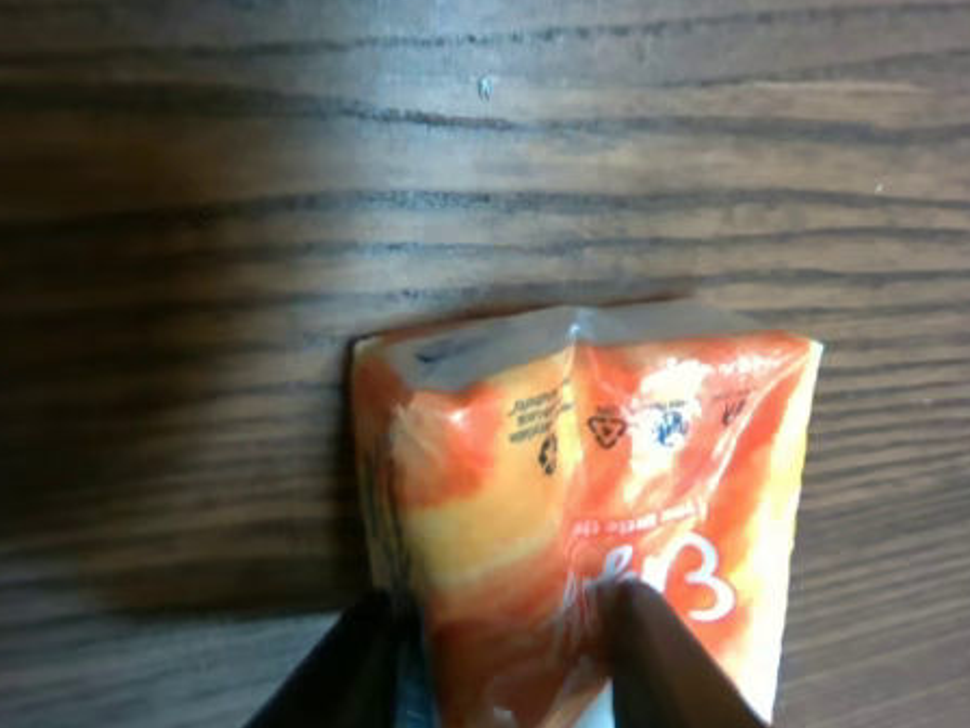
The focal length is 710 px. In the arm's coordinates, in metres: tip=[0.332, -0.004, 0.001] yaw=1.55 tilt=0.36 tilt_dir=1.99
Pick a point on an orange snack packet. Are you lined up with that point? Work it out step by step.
Orange snack packet: pixel (646, 482)
Spot straight below the gripper: (489, 622)
Offset right in the picture ≈ 0.013 m
Offset up in the picture ≈ 0.024 m
Picture right, in the arm's axes = (cos(yaw), sin(yaw)) = (cos(1.55), sin(1.55)) = (0.021, 1.000)
Picture up, in the arm's axes = (-sin(yaw), cos(yaw)) = (-1.000, 0.021)
Move = offset right × picture right + offset up × picture up = 0.013 × (0.021, 1.000) + 0.024 × (-1.000, 0.021) = (-0.024, 0.014) m
New position = tip + move = (0.332, -0.004) + (-0.024, 0.014) = (0.308, 0.010) m
Distance to move = √((-0.024)² + 0.014²) = 0.028 m
Lined up (within 0.02 m)? 0.028 ≥ 0.02, so no
